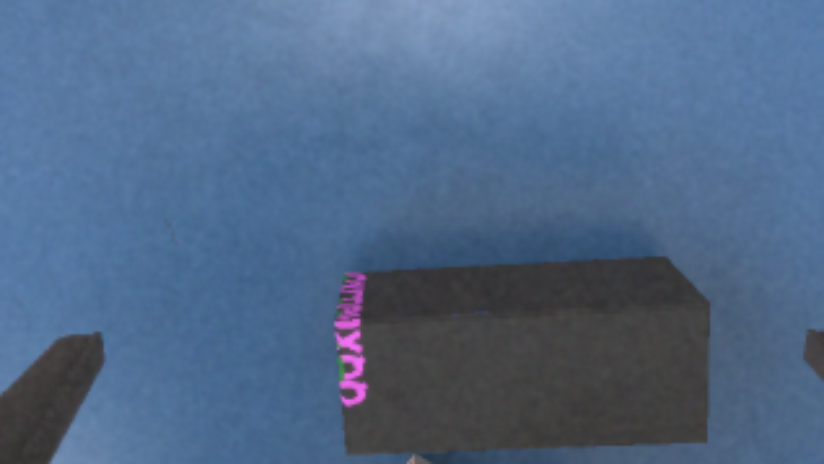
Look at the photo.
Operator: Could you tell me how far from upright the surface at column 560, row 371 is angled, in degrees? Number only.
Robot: 90
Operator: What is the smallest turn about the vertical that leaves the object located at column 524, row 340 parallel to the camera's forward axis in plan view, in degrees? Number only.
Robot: 89
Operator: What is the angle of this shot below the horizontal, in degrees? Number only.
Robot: 74
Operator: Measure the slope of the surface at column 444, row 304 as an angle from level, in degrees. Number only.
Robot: 89
